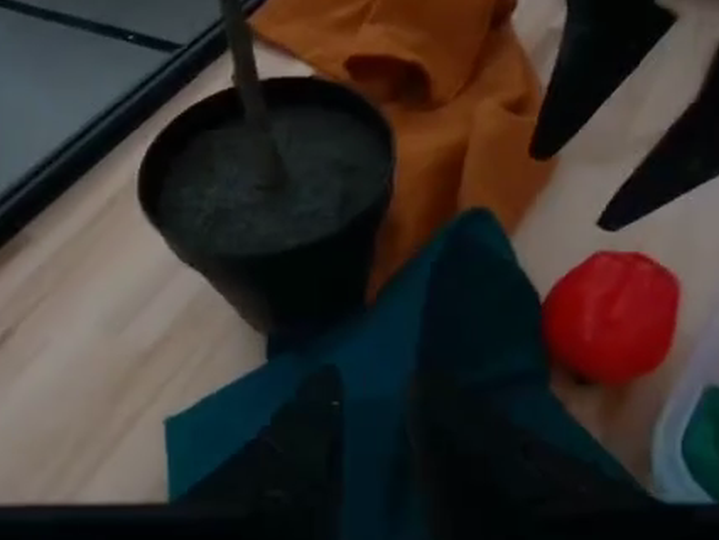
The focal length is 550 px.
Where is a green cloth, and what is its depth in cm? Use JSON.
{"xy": [478, 316], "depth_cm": 26.8}
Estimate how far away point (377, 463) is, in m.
0.210
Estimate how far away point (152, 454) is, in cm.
27.9
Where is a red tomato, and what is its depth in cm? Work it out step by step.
Pixel: (613, 299)
Edges: (607, 384), (614, 254)
Size in the image = sqrt((614 - 607)^2 + (384 - 254)^2) = 130 px
True size ≈ 5.9 cm
Distance = focal length * true size / size in the image = 550 * 5.9 / 130 = 25.0 cm
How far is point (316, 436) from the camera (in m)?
0.076
